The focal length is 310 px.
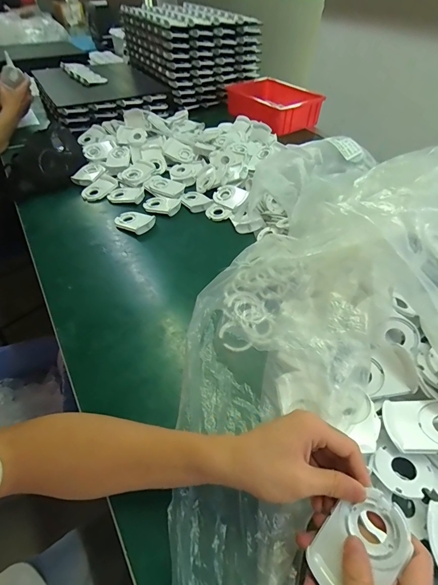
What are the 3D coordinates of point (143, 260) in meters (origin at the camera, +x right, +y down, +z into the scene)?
(-0.141, -0.059, 0.581)

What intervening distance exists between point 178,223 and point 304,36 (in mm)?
1222

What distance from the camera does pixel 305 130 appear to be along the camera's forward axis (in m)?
1.085

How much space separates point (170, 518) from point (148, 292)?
1.034 ft

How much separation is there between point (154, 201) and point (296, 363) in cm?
49.5

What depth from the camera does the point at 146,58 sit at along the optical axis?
1230mm

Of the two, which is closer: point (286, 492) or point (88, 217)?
point (286, 492)

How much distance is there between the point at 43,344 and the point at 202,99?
1.118 meters

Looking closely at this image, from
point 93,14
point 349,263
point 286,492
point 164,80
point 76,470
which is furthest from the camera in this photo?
point 93,14

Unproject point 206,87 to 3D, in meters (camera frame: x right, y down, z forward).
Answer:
(-0.047, -0.774, 1.172)

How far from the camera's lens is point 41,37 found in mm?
1848

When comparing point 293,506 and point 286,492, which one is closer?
point 286,492

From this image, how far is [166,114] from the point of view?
1.123m

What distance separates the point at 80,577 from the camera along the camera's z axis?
0.398 m

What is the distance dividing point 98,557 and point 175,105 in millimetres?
1259

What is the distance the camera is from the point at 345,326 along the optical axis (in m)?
0.387

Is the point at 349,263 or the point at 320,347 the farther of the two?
the point at 349,263

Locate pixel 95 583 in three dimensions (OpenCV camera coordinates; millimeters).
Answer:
(-166, 391, 418)

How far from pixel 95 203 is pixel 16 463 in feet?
1.870

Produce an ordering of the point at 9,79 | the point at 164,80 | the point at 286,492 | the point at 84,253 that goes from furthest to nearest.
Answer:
the point at 164,80
the point at 9,79
the point at 84,253
the point at 286,492

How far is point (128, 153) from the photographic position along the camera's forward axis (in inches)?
31.57

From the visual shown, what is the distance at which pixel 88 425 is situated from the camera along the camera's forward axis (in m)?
0.308

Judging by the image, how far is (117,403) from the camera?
1.255ft
